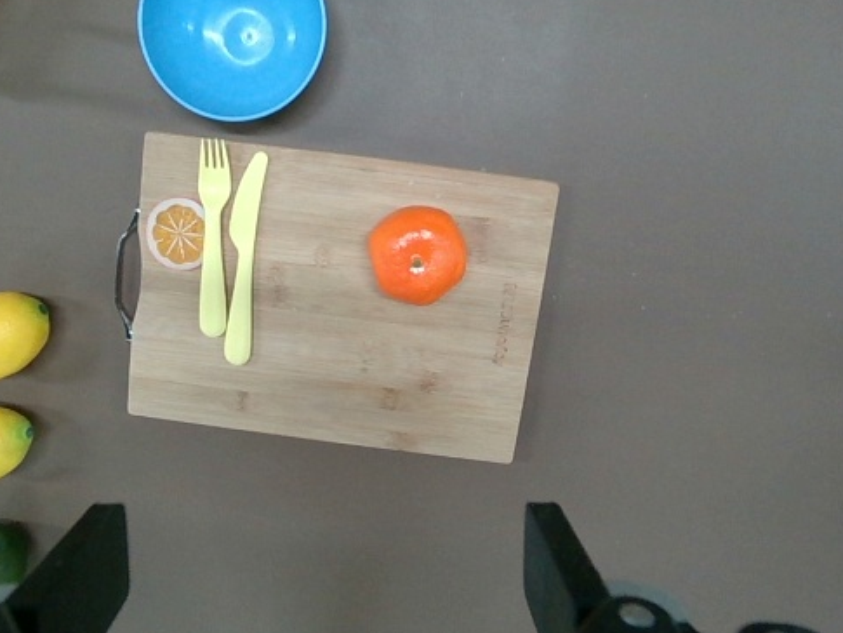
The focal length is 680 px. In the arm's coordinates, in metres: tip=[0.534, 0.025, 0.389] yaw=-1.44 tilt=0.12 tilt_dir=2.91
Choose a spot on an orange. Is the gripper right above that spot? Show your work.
Orange: at (418, 246)
Going straight down, the gripper lands at: (375, 257)
Gap right in the picture ≈ 0.031 m
Gap up in the picture ≈ 0.010 m
Picture right, in the arm's axes = (cos(yaw), sin(yaw)) = (cos(-1.44), sin(-1.44)) = (0.130, -0.991)
Picture up, in the arm's axes = (-sin(yaw), cos(yaw)) = (0.991, 0.130)
Move = gap right * picture right + gap up * picture up = 0.031 * (0.130, -0.991) + 0.010 * (0.991, 0.130) = (0.014, -0.029) m
Goal = tip + move = (0.534, 0.025) + (0.014, -0.029) = (0.548, -0.004) m
Distance to move = sqrt(0.014^2 + (-0.029)^2) = 0.032 m
Lined up (within 0.02 m)? 0.032 >= 0.02, so no
